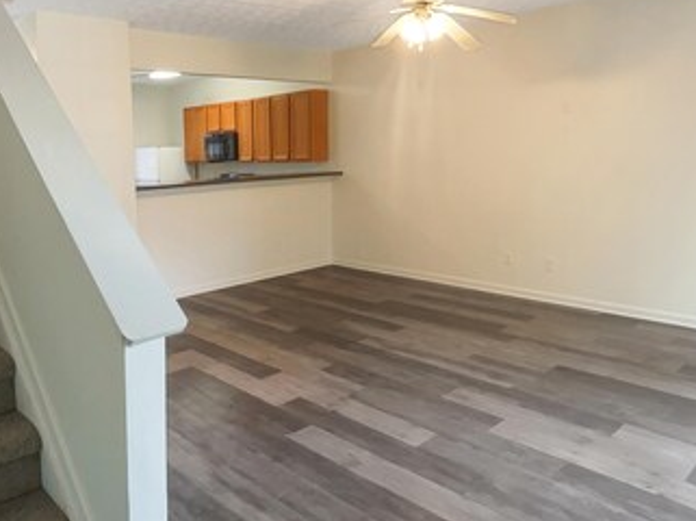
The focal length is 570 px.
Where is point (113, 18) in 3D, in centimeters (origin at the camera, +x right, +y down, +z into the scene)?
(-190, -195, 423)

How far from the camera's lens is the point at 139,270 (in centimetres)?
132

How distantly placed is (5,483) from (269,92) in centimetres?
590

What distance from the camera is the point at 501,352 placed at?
3.92 meters

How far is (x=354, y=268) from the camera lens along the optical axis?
6.41 metres

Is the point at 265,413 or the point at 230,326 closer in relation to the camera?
the point at 265,413

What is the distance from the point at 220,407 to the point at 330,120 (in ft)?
13.4

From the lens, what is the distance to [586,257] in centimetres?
489

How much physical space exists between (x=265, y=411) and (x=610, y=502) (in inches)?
59.3

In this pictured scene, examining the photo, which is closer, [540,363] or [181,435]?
[181,435]

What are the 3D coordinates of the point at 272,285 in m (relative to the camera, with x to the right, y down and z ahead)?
(-0.80, 0.23, 5.66)

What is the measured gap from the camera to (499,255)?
211 inches

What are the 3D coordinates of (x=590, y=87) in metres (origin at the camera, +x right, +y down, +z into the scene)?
(1.82, -1.35, 4.64)

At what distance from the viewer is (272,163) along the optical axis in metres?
6.85

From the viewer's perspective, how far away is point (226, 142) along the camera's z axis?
6.73m

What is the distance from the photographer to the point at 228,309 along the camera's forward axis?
15.8 feet

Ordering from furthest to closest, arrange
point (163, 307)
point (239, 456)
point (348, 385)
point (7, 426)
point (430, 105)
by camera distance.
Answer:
point (430, 105)
point (348, 385)
point (239, 456)
point (7, 426)
point (163, 307)

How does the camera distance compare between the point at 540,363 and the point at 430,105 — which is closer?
the point at 540,363

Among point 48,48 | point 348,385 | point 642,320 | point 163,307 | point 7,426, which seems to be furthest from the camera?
point 642,320

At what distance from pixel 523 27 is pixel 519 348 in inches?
105

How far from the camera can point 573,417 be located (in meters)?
3.06

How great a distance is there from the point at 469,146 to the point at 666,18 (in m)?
1.70

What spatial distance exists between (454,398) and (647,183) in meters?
2.45
